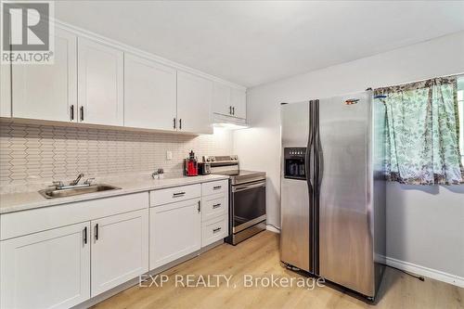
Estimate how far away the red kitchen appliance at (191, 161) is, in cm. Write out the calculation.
Edges: (191, 149), (191, 176)
Actual size ≈ 37.0 cm
Size in the image = 176 - 149 = 27 px
Focal length ≈ 220 px
Distance from the camera = focal length * actual size / size in the image = 220 * 37.0 / 27 = 301.5 cm
